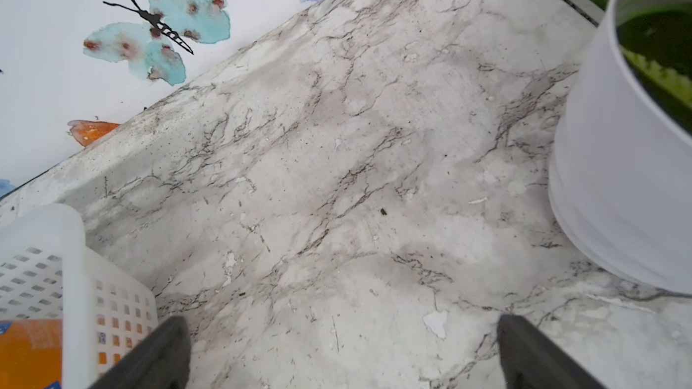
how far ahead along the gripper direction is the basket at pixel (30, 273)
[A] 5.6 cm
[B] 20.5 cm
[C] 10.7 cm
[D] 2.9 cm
[C]
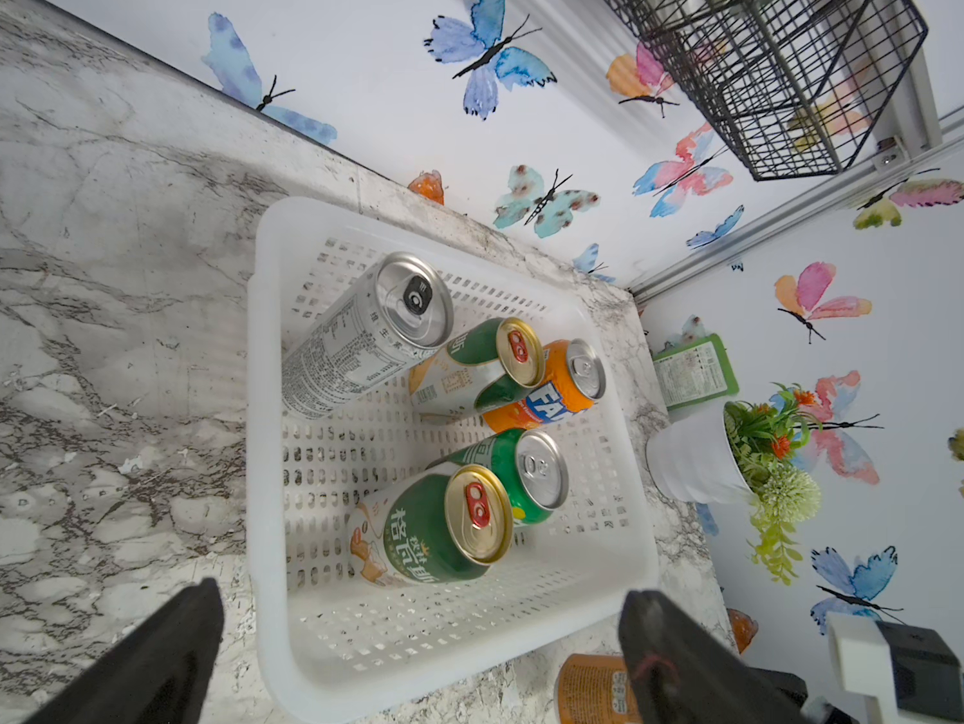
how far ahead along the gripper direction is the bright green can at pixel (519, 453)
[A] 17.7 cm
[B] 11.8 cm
[A]
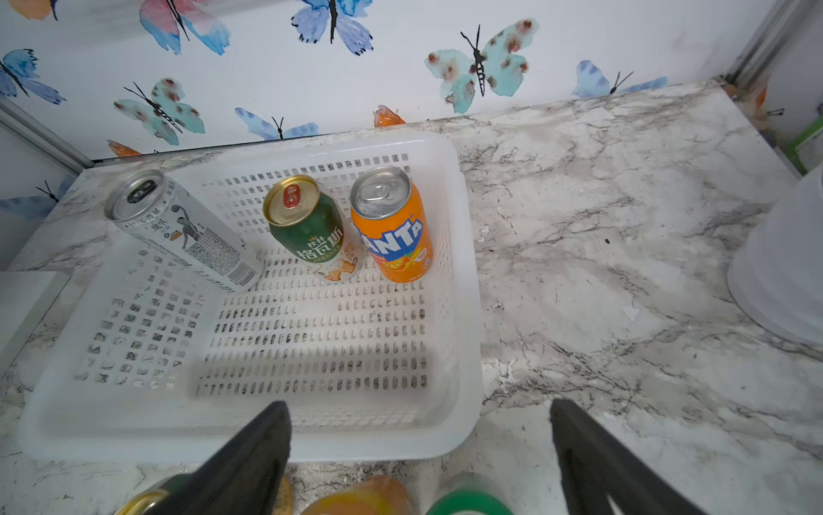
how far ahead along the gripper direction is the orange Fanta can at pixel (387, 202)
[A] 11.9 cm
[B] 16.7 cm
[B]
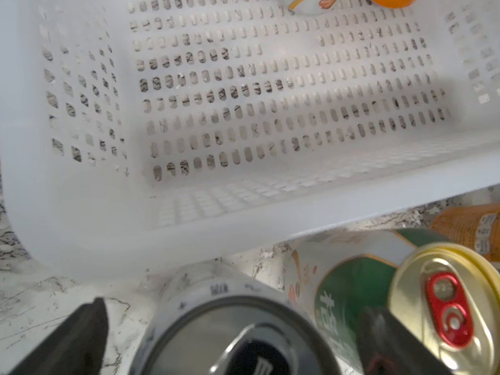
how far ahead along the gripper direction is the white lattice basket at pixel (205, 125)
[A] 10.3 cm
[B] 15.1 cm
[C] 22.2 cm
[B]
